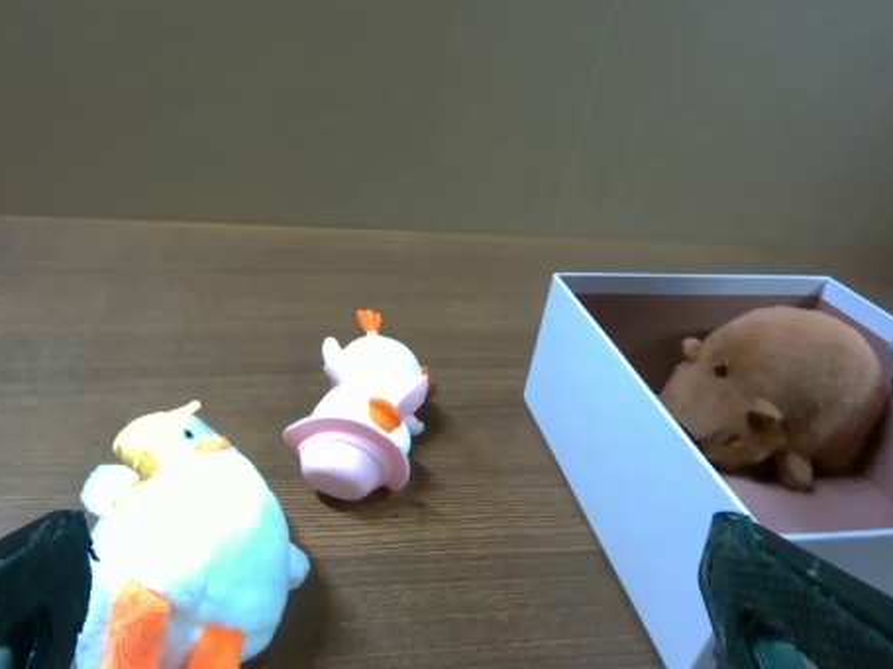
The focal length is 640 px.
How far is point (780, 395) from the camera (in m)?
0.33
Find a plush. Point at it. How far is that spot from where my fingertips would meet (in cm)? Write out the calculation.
Where the fingertips would meet: at (394, 543), depth: about 9.5 cm
Plush: at (776, 391), depth: about 32.6 cm
Ahead = object depth - fingertip depth = 32.6 - 9.5 = 23.1 cm
Right of the fingertips: about 19.4 cm
Down from the fingertips: about 0.4 cm
Distance = sqrt(ahead^2 + right^2 + down^2) = sqrt(23.1^2 + 19.4^2 + 0.4^2) = 30.2 cm
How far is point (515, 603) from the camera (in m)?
0.28
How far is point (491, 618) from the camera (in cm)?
27.5
